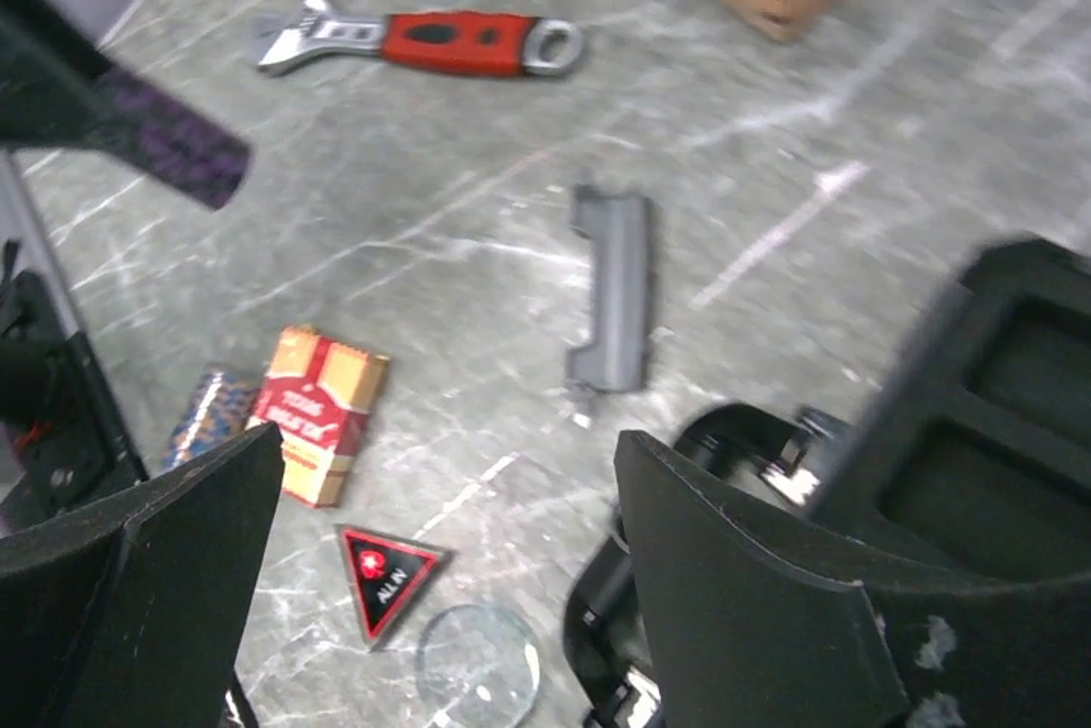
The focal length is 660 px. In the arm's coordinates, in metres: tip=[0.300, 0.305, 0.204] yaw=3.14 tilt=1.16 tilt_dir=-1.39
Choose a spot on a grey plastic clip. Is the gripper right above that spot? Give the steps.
Grey plastic clip: pixel (608, 216)
Spot straight below the gripper: (618, 489)
Error right in the image ≈ 0.006 m
Error up in the image ≈ 0.138 m
Image right, in the arm's axes = (cos(yaw), sin(yaw)) = (cos(3.14), sin(3.14)) = (-1.000, 0.002)
Image up, in the arm's axes = (-sin(yaw), cos(yaw)) = (-0.002, -1.000)
Move = error right * image right + error up * image up = 0.006 * (-1.000, 0.002) + 0.138 * (-0.002, -1.000) = (-0.006, -0.138) m
New position = tip + move = (0.300, 0.305) + (-0.006, -0.138) = (0.294, 0.167) m
Distance to move = sqrt((-0.006)^2 + (-0.138)^2) = 0.138 m
Lined up (within 0.02 m)? 0.138 >= 0.02, so no
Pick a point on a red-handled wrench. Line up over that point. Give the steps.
Red-handled wrench: pixel (465, 44)
Spot straight below the gripper: (618, 489)
Error right in the image ≈ -0.068 m
Error up in the image ≈ 0.257 m
Image right, in the arm's axes = (cos(yaw), sin(yaw)) = (cos(3.14), sin(3.14)) = (-1.000, 0.002)
Image up, in the arm's axes = (-sin(yaw), cos(yaw)) = (-0.002, -1.000)
Move = error right * image right + error up * image up = -0.068 * (-1.000, 0.002) + 0.257 * (-0.002, -1.000) = (0.067, -0.257) m
New position = tip + move = (0.300, 0.305) + (0.067, -0.257) = (0.367, 0.048) m
Distance to move = sqrt(0.067^2 + (-0.257)^2) = 0.266 m
Lined up before the move (within 0.02 m)? 0.266 >= 0.02, so no
